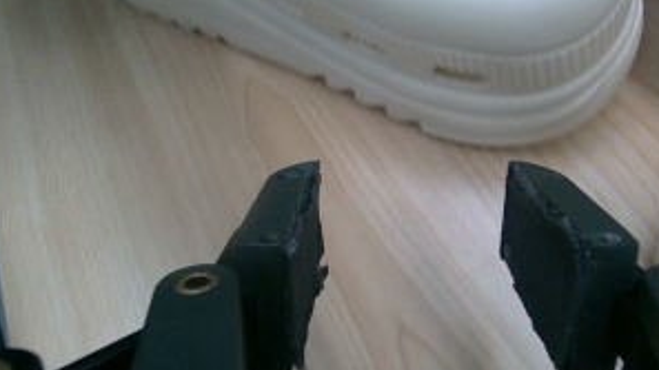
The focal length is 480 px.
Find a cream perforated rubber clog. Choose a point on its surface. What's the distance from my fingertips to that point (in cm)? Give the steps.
Where the fingertips would meet: at (411, 211), depth ≈ 11.2 cm
Cream perforated rubber clog: at (458, 14), depth ≈ 13.6 cm
Forward = object depth - fingertip depth = 13.6 - 11.2 = 2.4 cm
Right of the fingertips ≈ 1.5 cm
Down from the fingertips ≈ -5.4 cm
Total distance = sqrt(forward^2 + right^2 + down^2) = sqrt(2.4^2 + 1.5^2 + (-5.4)^2) = 6.1 cm
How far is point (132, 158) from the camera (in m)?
0.208
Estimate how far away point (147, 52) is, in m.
0.236
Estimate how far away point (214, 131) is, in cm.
20.6
